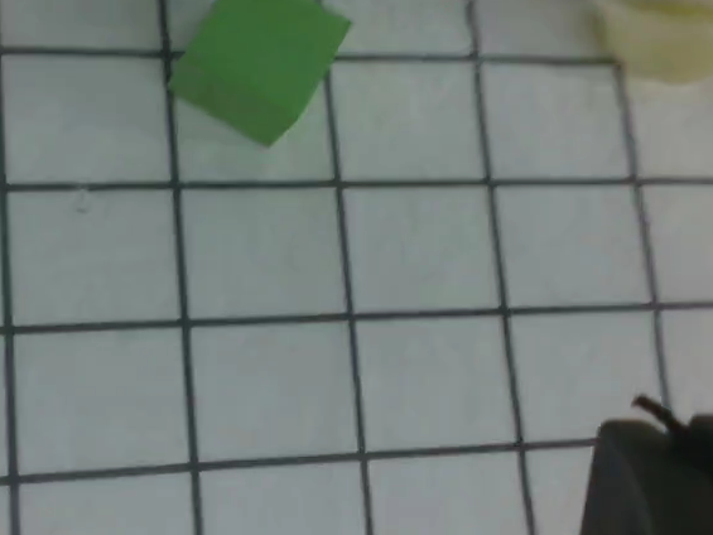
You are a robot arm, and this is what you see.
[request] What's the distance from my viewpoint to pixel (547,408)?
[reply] Maybe 0.357m.
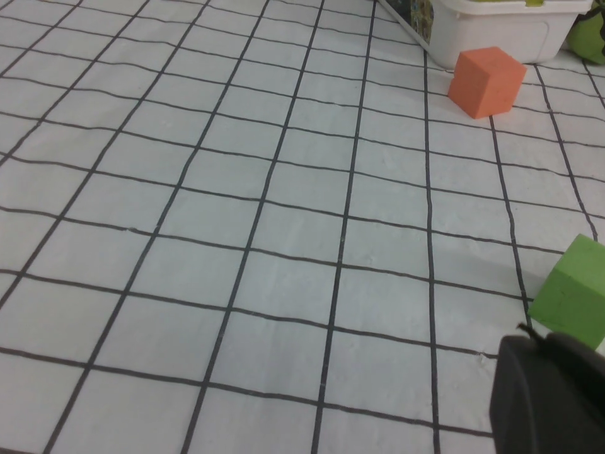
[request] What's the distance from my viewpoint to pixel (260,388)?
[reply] Maybe 0.244m.
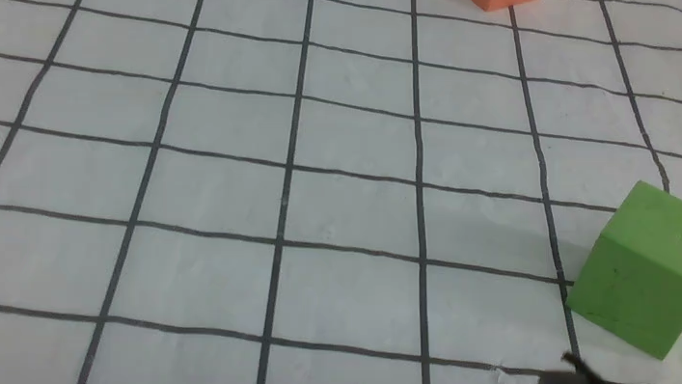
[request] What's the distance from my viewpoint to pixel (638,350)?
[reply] Maybe 0.287m.
